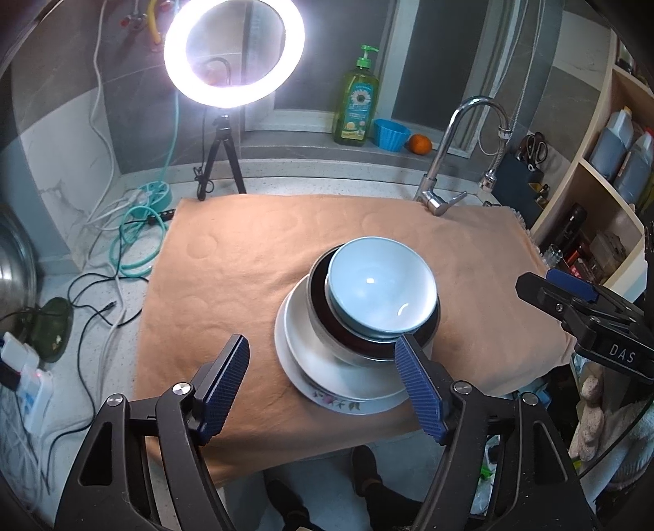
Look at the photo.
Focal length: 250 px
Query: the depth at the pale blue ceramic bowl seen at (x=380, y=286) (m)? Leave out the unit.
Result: 0.251
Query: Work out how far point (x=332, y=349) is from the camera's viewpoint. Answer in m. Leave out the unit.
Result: 0.220
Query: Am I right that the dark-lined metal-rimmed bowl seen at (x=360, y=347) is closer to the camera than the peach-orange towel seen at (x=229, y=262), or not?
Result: Yep.
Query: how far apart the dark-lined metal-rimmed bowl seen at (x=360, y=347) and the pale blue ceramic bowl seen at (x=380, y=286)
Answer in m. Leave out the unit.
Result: 0.074
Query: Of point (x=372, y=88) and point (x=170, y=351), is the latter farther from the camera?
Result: Nope.
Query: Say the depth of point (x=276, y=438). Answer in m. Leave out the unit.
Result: 0.232
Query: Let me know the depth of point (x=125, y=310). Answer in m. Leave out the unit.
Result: 0.315
